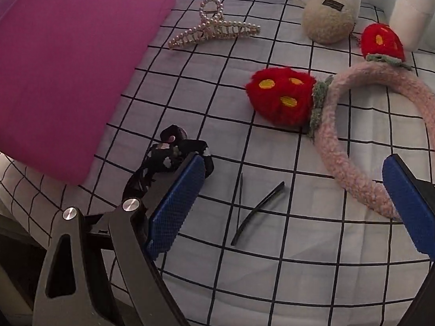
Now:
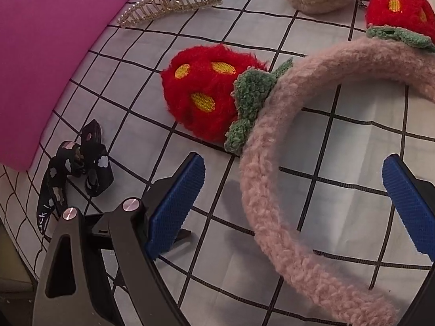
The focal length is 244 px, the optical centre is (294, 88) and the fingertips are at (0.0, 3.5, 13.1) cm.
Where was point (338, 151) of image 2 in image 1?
[358, 125]
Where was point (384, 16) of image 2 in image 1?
[374, 47]
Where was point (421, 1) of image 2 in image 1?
[394, 37]
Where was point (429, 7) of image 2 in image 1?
[398, 40]
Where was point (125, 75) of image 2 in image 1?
[189, 88]
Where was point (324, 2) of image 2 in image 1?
[334, 37]
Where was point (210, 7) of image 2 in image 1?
[248, 36]
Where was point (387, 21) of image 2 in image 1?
[376, 50]
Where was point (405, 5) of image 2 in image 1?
[385, 40]
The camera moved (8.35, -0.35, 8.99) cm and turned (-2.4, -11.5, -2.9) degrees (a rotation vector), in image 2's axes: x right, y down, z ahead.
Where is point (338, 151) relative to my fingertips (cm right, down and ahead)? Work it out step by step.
Same point in image 1: (358, 125)
Lens distortion: small
Corrected for the turn = (358, 125) rotated by (2.4, 11.5, 2.9) degrees = (412, 122)
Shift in x = 412 - 338 = 74 px
Pixels from centre = 412 - 294 = 118 px
Depth = (focal length * move right - pixels from centre * move ahead) / shift = (244 * 8.35 - 118 * 8.99) / 74 = (2037.4 - 1060.82) / 74 = 976.58 / 74 = 13.2 cm
Right of the camera ≈ 2.5 cm
Down from the camera ≈ 3.5 cm
Offset = (right, down, depth) - fingertips = (2.5, 3.5, 13.2) - (0.0, 3.5, 13.1) = (2.5, 0.0, 0.1) cm
Would the fingertips close on that exact spot? maybe
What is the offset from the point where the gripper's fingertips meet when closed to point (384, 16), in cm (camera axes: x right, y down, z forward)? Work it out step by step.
Same point in image 1: (374, 47)
Lens distortion: large, but it mostly cancels out here
Corrected for the turn = (374, 47) rotated by (2.4, 11.5, 2.9) degrees = (436, 38)
Shift in x = 436 - 384 = 52 px
Pixels from centre = 436 - 294 = 142 px
Depth = (focal length * move right - pixels from centre * move ahead) / shift = (244 * 8.35 - 142 * 8.99) / 52 = (2037.4 - 1276.58) / 52 = 760.82 / 52 = 14.6 cm
Right of the camera ≈ 5.8 cm
Down from the camera ≈ -4.7 cm
Offset = (right, down, depth) - fingertips = (5.8, -4.7, 14.6) - (0.0, 3.5, 13.1) = (5.8, -8.2, 1.5) cm
Would the fingertips close on that exact spot? no
